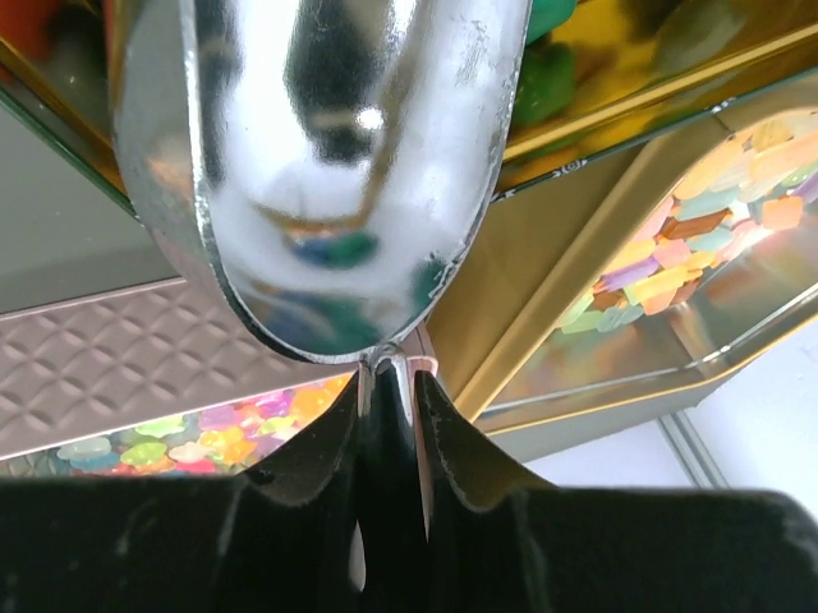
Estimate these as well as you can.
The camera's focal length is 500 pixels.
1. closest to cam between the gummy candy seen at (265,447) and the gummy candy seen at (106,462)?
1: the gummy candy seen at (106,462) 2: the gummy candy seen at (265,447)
1
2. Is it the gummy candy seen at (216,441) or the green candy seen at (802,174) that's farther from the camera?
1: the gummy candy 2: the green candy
1
